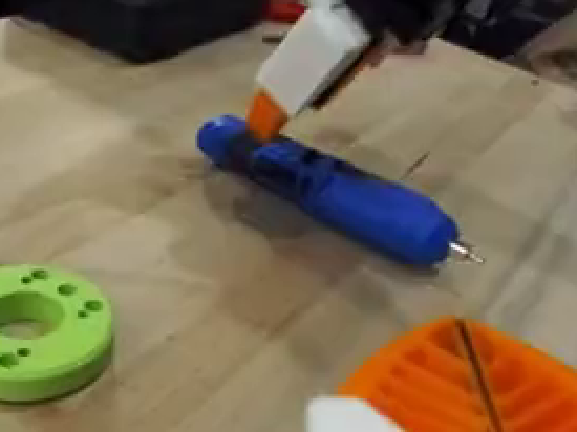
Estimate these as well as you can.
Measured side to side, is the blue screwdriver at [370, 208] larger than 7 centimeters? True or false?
false

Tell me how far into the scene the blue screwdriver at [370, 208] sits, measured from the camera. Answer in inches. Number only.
19.9

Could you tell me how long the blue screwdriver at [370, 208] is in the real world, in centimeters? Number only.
22.4

